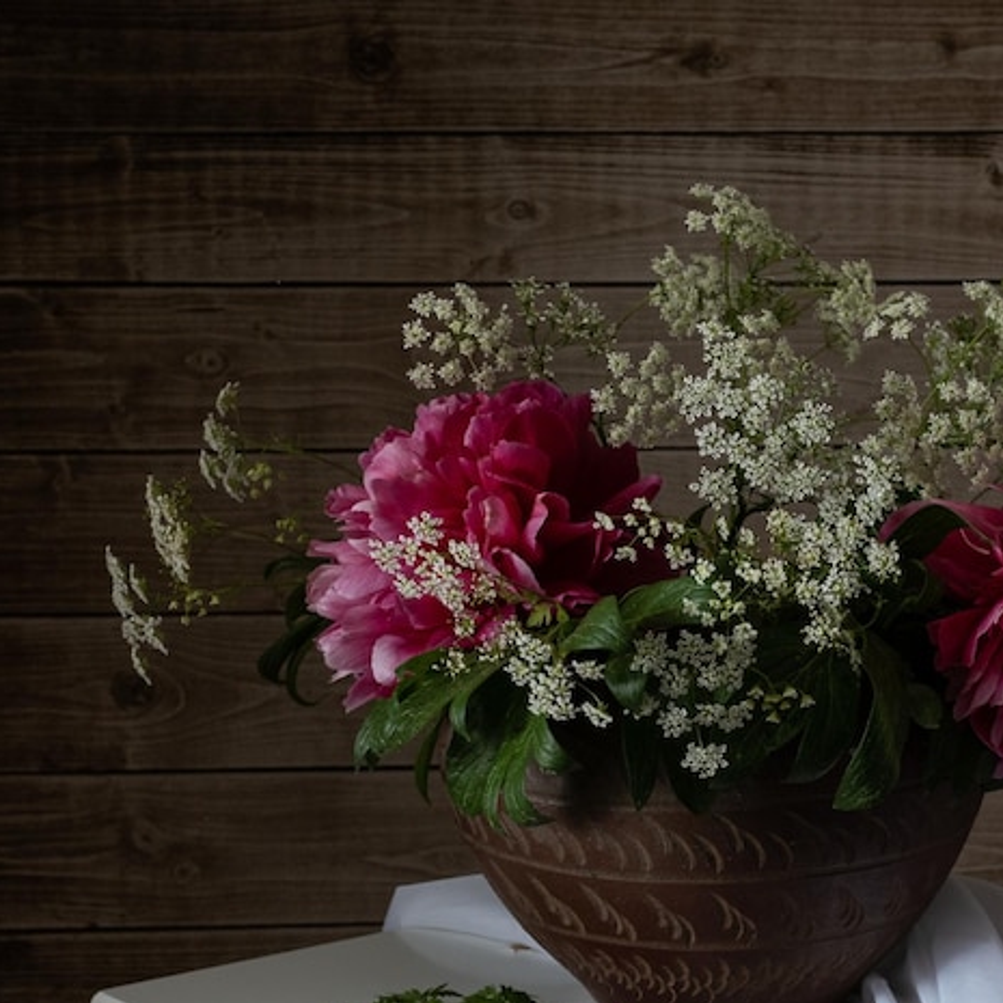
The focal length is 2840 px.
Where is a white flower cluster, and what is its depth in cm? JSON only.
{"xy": [764, 445], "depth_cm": 116.4}
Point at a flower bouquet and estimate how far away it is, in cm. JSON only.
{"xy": [756, 566], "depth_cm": 112.5}
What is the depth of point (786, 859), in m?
1.196
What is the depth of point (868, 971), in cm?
127.2
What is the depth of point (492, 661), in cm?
115.3
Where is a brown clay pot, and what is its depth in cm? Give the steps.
Pixel: (721, 894)
Opposite edges: (501, 898), (941, 885)
Span in the image = √((941 − 501)² + (898 − 885)²) = 440 px
Physical span ≈ 18.8 cm
Distance from the camera = focal length × physical span ÷ span in the image = 2840 × 18.8 ÷ 440 = 121.3 cm
